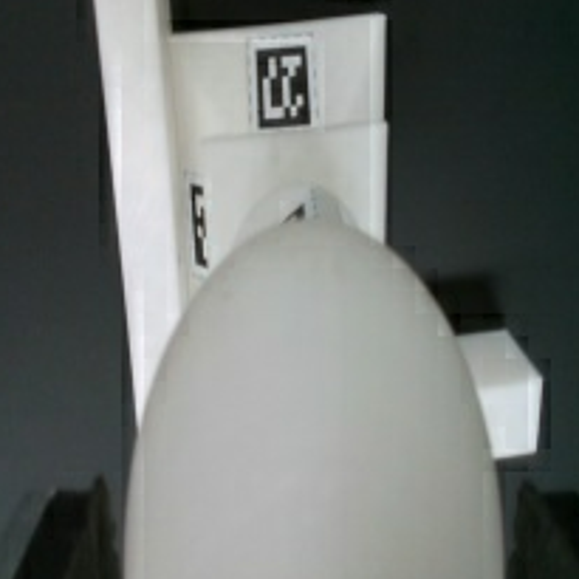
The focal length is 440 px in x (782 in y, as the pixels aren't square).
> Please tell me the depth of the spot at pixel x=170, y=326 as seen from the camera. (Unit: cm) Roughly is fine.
18 cm
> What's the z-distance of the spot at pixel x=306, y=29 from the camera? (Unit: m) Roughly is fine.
0.18 m
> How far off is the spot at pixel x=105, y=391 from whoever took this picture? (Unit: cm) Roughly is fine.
21 cm
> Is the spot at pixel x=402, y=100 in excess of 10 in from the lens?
nope
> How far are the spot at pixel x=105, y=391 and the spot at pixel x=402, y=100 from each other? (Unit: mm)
155 mm
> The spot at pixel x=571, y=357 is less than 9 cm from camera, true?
nope
